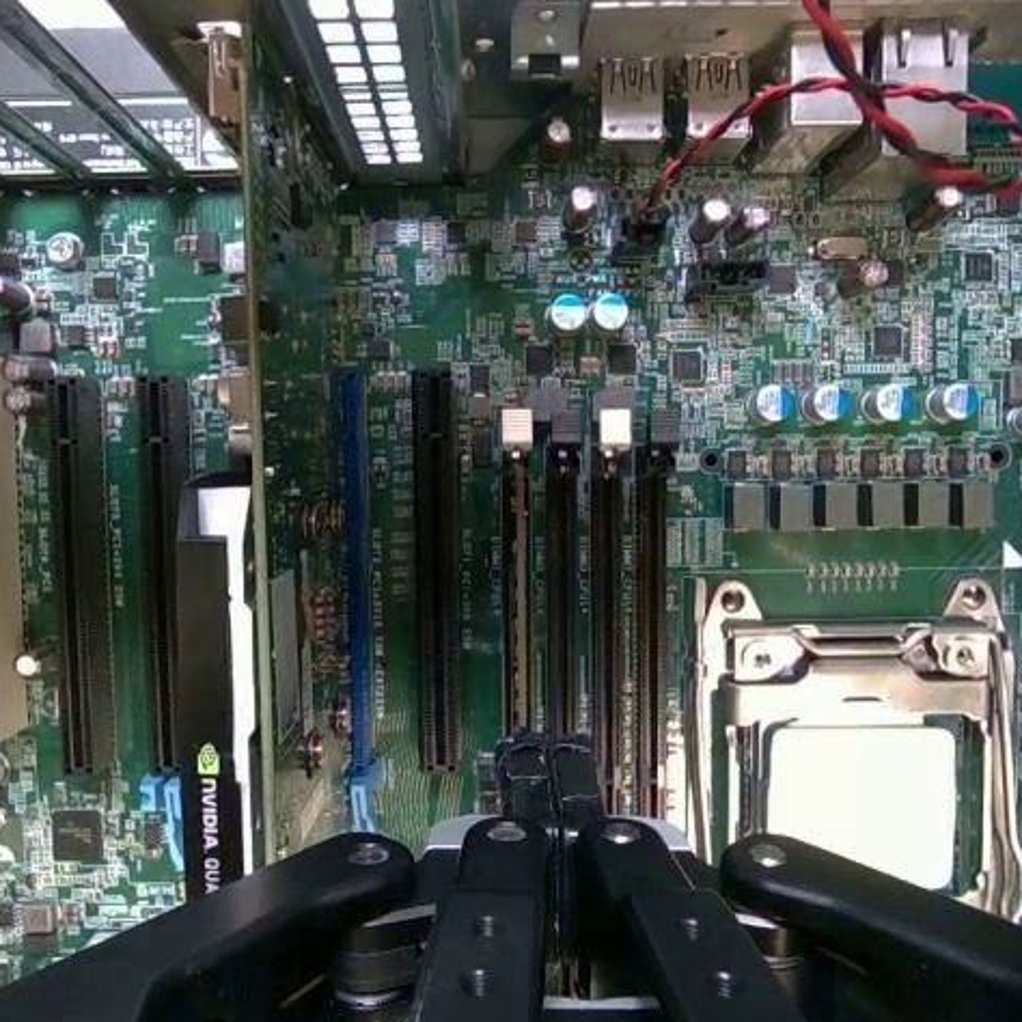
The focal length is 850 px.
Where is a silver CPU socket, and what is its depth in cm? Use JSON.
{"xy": [865, 744], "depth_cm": 19.3}
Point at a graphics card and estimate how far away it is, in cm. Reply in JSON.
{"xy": [221, 736], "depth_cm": 12.8}
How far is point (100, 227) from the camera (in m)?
0.194
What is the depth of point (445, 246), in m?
0.194
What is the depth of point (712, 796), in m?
0.197
